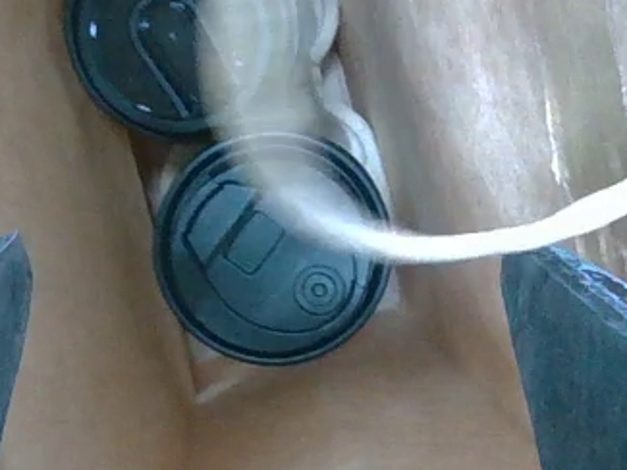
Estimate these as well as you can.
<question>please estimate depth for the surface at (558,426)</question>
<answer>12.6 cm.</answer>
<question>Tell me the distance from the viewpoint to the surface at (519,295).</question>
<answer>14.3 cm.</answer>
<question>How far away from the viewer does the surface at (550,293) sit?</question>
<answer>12.8 cm.</answer>
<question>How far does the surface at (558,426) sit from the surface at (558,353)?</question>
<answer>1.1 cm.</answer>
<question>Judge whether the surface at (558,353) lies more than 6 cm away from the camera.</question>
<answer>Yes.</answer>
